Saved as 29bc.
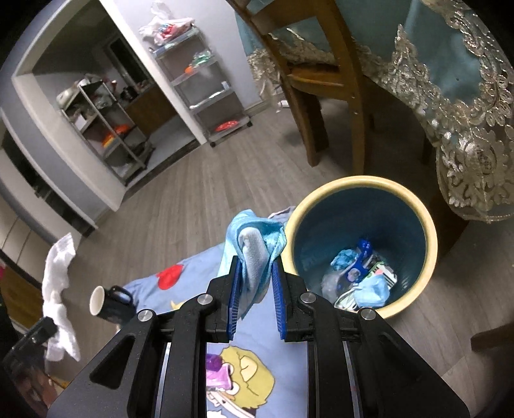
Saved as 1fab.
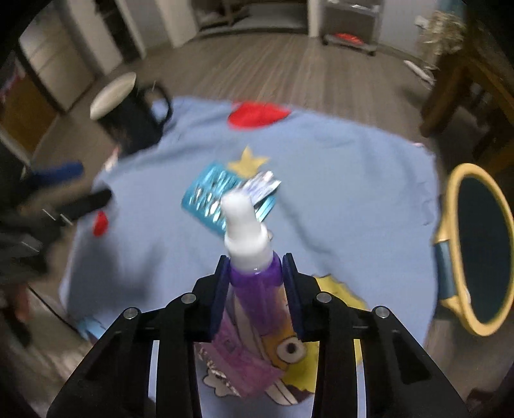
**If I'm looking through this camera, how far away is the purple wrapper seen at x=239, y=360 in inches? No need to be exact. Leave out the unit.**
6

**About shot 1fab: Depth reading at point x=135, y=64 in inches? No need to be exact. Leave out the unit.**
47

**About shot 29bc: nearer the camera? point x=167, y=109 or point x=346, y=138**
point x=346, y=138

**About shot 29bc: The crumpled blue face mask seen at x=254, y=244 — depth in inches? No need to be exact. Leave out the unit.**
4

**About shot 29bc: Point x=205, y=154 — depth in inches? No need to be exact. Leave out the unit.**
53

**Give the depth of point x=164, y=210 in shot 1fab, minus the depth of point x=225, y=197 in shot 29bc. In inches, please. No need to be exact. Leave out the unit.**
-27

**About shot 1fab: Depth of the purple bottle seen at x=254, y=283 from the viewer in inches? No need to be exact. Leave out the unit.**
4

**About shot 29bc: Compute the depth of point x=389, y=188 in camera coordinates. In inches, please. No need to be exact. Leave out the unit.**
12

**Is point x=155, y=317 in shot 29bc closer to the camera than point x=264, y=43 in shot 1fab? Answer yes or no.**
Yes.

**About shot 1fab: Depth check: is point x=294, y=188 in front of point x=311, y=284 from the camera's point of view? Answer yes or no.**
No.

